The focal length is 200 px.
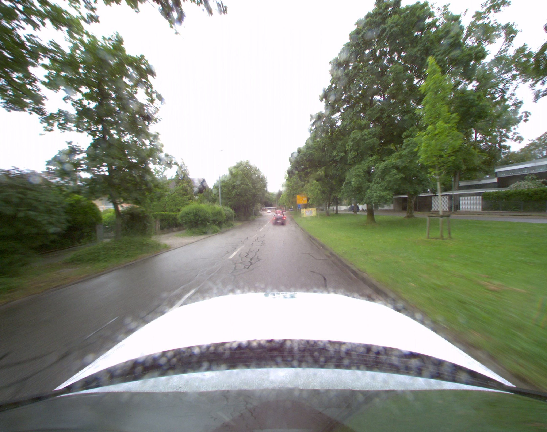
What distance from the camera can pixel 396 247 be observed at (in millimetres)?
7412

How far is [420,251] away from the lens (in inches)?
258

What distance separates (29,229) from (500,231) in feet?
57.3

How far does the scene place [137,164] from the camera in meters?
7.79

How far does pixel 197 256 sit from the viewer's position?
8007mm

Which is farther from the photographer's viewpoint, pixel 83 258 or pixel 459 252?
pixel 83 258

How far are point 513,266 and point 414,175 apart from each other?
12349 mm

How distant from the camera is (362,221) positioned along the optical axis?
70.8ft

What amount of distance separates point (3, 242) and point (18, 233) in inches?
15.9

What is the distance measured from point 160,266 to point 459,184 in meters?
44.7

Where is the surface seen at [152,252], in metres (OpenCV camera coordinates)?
(-5.72, 1.70, 9.37)

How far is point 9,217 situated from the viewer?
17.8ft

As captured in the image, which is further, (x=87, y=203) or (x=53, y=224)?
(x=87, y=203)

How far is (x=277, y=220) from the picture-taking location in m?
26.0

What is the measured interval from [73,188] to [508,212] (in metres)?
35.5

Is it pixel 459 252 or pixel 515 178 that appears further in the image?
pixel 515 178

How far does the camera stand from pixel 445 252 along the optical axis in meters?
6.21

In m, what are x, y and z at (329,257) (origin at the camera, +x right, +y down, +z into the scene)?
(1.80, 1.45, 7.12)

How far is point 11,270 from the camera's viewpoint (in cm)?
508

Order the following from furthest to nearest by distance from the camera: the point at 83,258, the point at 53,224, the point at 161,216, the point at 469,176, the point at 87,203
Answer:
the point at 469,176 → the point at 161,216 → the point at 87,203 → the point at 83,258 → the point at 53,224

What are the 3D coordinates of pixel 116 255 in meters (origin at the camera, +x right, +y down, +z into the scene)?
(-6.31, 1.56, 8.03)

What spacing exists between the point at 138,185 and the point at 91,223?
450cm

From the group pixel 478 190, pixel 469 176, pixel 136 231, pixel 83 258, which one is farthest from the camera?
pixel 469 176
